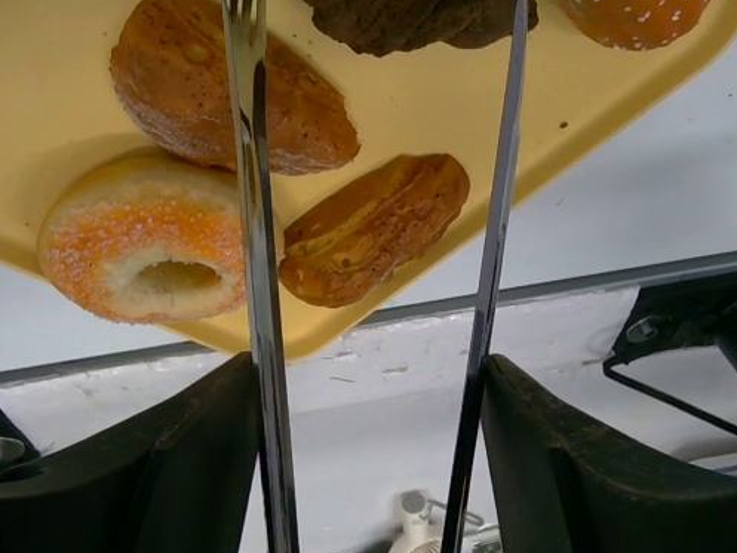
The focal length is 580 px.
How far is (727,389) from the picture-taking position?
0.57 meters

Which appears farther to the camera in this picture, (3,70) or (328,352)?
(328,352)

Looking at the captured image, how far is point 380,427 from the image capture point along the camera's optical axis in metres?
0.48

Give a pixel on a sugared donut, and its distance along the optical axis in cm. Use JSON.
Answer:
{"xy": [140, 234], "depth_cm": 22.7}

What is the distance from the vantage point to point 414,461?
0.55 meters

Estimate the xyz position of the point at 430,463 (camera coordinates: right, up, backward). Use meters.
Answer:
(0.061, -0.182, -0.557)

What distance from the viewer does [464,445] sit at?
139mm

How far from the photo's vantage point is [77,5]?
196 millimetres

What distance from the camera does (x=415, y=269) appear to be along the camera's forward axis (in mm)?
311

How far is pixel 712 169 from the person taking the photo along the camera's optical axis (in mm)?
321

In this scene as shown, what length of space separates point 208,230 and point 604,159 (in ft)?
0.66

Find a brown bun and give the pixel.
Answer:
(229,79)

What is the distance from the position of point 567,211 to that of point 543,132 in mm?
63

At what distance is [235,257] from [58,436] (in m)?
0.23

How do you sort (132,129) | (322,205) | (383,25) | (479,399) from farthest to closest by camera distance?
1. (322,205)
2. (132,129)
3. (383,25)
4. (479,399)

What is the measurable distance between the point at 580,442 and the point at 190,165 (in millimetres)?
196

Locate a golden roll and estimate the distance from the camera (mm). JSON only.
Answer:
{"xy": [369, 227], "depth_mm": 268}

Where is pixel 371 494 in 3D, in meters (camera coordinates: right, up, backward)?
(0.003, -0.223, -0.586)

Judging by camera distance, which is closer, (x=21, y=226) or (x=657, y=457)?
(x=657, y=457)

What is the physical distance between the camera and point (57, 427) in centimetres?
36.9
